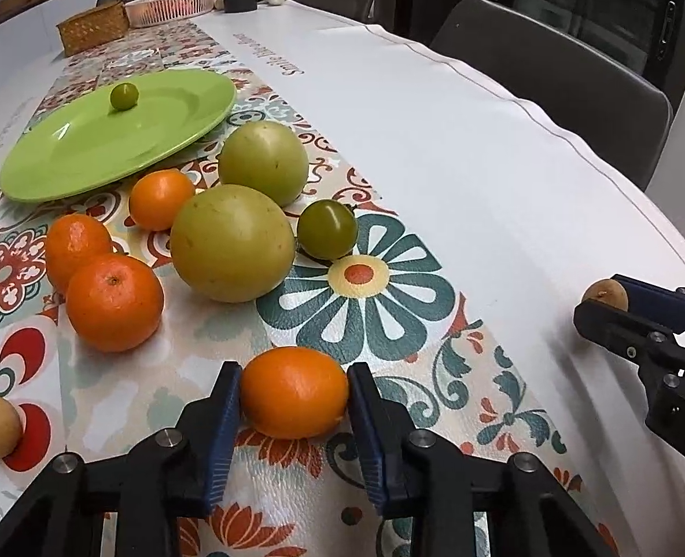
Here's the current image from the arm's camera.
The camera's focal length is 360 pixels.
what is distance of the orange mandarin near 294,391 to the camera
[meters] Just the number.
0.099
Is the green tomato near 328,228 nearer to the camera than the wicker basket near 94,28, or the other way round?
green tomato
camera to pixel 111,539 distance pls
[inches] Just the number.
3.2
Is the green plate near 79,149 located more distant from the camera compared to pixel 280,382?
yes
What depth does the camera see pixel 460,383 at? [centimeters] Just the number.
13.7
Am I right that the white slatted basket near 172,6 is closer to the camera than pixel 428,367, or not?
no
